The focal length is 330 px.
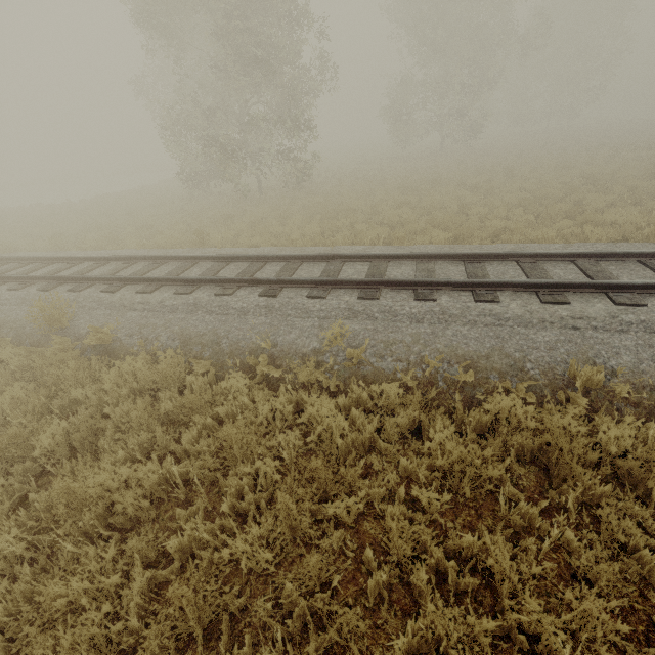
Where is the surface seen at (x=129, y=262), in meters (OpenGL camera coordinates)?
(-5.97, 1.96, -9.88)

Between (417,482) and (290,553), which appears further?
(417,482)

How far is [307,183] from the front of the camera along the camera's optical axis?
2116 centimetres

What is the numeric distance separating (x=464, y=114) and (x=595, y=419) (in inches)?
1163

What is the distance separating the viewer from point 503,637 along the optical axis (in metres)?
2.69

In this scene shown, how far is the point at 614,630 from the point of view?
8.71 feet

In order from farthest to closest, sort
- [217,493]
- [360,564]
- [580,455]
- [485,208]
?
[485,208], [217,493], [580,455], [360,564]

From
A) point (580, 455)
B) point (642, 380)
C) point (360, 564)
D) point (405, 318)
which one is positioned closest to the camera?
point (360, 564)

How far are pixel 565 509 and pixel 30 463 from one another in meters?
6.61

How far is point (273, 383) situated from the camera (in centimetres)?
548

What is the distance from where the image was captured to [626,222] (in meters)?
9.94

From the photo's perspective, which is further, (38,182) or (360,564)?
(38,182)

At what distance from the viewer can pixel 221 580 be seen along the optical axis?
2926 mm

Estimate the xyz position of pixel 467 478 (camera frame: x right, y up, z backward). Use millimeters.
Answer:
(1532, -1656, -3592)

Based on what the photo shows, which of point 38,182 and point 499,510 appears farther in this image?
point 38,182

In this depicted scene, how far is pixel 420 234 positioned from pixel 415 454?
7.93 metres

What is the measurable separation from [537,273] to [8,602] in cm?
876

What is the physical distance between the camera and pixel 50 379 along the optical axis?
5492 millimetres

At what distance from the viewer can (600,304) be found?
5.52 m

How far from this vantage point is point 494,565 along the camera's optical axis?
9.01 feet

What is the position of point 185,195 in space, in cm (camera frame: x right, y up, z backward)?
(-932, 865, -2153)

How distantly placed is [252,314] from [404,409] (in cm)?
368
